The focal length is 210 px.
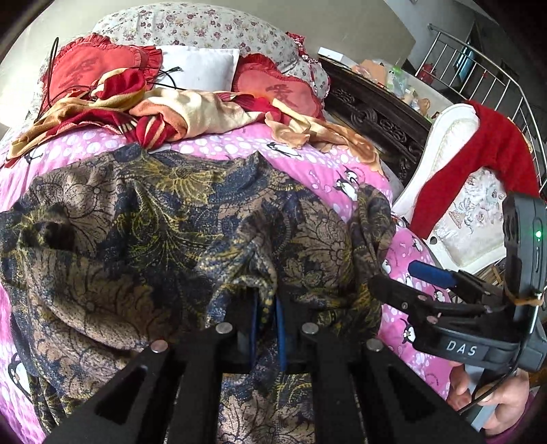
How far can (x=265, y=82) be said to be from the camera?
0.630 m

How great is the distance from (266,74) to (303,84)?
0.161m

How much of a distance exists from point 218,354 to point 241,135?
0.309 m

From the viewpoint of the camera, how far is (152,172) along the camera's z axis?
0.170 metres

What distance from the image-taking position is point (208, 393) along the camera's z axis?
0.046m

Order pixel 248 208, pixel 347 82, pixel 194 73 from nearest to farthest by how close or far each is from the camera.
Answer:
pixel 248 208, pixel 194 73, pixel 347 82

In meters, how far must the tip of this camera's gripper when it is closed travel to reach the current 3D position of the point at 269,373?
0.072

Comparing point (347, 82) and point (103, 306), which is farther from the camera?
point (347, 82)

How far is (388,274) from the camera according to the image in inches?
10.85

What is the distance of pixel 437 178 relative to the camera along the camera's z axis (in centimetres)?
42.0

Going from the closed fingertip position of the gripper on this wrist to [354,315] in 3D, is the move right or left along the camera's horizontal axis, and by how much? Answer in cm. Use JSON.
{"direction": "right", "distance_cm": 7.6}

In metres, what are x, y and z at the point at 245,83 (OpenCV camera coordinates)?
(-0.066, -0.539, 0.609)

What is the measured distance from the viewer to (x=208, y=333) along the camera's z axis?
0.074 metres

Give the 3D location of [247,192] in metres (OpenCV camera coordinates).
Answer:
(-0.016, -0.040, 0.200)

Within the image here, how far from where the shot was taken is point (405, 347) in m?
0.221

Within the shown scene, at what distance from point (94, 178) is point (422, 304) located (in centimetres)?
27.4

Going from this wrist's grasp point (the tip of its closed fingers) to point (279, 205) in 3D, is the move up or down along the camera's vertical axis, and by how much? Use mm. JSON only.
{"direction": "up", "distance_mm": 63}

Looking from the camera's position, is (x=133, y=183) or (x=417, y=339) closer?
(x=417, y=339)

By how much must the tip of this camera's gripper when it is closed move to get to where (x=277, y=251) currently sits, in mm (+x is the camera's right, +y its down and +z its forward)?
(13, -17, 69)

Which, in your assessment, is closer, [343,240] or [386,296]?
[386,296]

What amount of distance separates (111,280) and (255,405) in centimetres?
13.9

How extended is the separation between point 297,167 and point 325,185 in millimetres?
52

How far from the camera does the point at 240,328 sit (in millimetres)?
80

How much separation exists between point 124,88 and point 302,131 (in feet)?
1.049

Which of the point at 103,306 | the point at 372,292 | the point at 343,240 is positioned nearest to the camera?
the point at 103,306

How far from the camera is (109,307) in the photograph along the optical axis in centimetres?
10.7

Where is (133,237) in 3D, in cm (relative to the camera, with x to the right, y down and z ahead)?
(-10.6, 0.3, 14.6)
